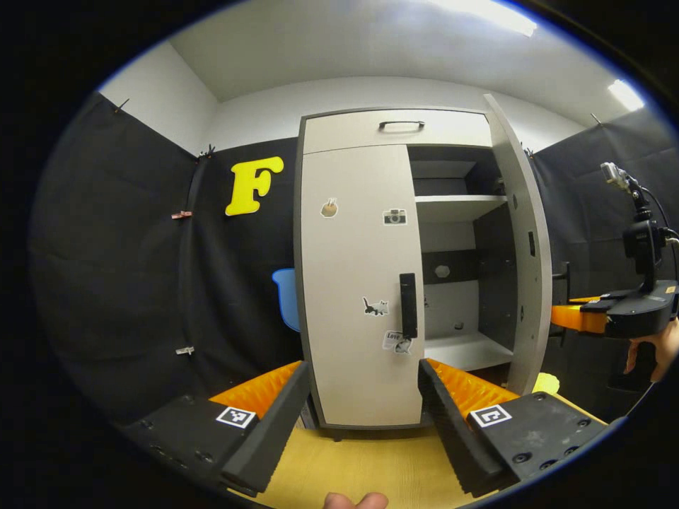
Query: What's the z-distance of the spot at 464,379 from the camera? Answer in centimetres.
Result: 10 cm
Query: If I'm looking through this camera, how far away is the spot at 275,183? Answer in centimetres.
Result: 93 cm
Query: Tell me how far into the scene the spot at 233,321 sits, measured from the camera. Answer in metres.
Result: 0.87 m
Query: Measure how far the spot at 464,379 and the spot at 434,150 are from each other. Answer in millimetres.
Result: 575 mm
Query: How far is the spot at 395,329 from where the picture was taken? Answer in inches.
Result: 17 in
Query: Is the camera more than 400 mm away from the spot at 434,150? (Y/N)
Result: Y
